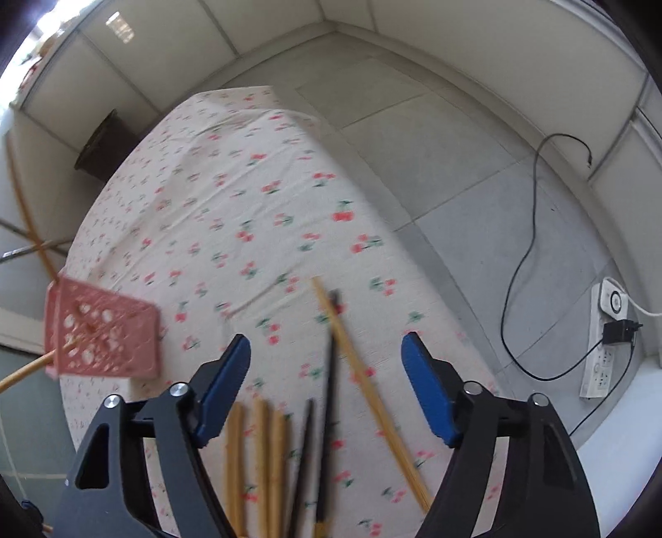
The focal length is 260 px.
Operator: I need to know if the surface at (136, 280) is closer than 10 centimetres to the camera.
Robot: No
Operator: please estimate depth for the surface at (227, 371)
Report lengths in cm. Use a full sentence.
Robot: Relative to the camera, the surface at (227, 371) sits at a depth of 8.4 centimetres.
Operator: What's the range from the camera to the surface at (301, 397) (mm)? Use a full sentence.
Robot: The depth of the surface at (301, 397) is 142 millimetres.
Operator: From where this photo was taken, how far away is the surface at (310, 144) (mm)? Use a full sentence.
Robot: The camera is separated from the surface at (310, 144) by 203 millimetres.
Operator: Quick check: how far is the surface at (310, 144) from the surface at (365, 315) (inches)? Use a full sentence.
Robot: From the surface at (310, 144) to the surface at (365, 315) it is 6.1 inches.
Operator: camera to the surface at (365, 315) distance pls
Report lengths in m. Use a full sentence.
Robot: Seen from the camera, the surface at (365, 315) lies at a depth of 0.145 metres.
